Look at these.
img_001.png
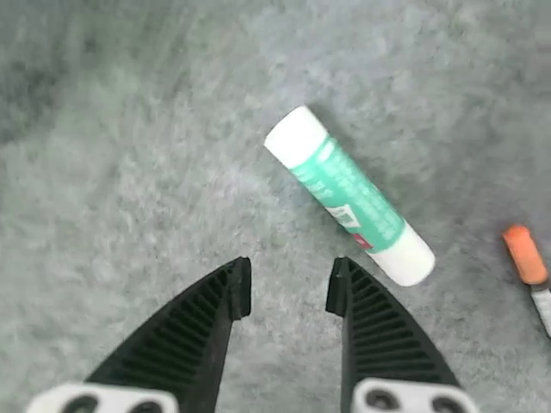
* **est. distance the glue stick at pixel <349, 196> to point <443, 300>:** 7.8 centimetres.
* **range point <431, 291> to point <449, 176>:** 5.4 centimetres.
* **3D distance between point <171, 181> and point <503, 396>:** 20.0 centimetres.
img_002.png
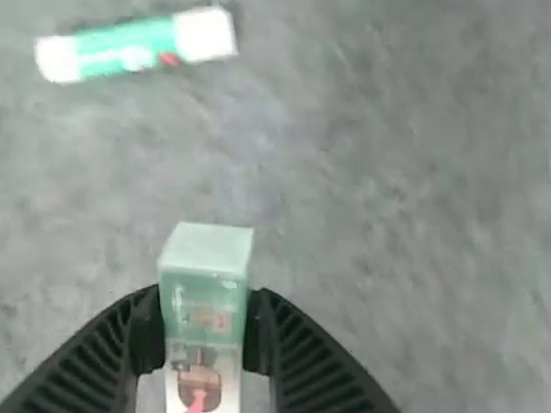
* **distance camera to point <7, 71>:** 25.7 centimetres.
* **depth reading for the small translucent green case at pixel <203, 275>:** 11.6 centimetres.
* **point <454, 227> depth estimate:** 26.1 centimetres.
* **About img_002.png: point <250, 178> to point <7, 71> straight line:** 12.4 centimetres.
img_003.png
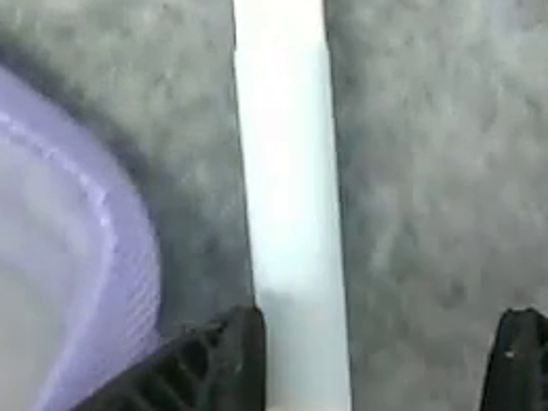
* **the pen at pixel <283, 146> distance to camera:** 12.4 centimetres.
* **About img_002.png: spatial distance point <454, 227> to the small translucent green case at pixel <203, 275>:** 17.4 centimetres.
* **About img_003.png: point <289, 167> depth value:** 12.4 centimetres.
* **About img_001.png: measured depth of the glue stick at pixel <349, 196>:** 14.5 centimetres.
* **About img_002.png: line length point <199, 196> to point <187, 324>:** 14.4 centimetres.
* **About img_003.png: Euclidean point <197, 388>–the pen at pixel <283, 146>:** 3.3 centimetres.
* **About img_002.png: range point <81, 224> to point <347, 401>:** 19.8 centimetres.
